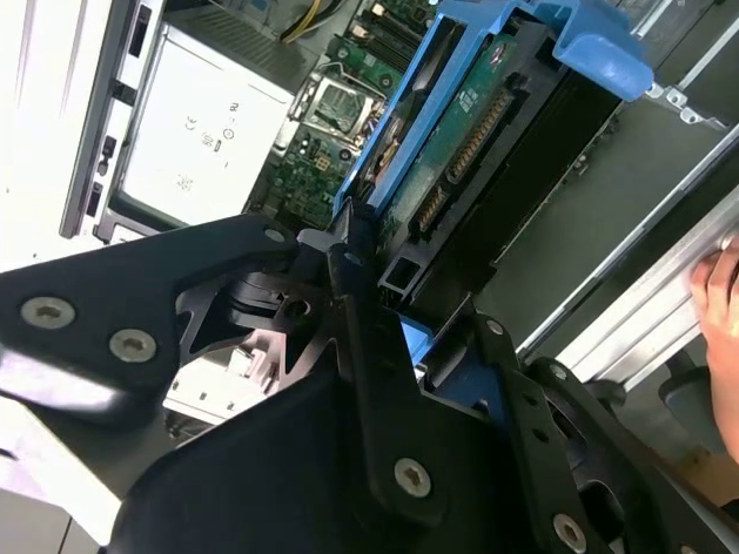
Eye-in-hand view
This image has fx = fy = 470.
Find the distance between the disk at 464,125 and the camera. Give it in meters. 0.115m
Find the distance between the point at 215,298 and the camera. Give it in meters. 0.105m
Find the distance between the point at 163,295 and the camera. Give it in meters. 0.078m
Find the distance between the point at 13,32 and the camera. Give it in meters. 0.398m
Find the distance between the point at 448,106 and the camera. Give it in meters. 0.130m
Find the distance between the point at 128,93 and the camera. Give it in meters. 0.263m
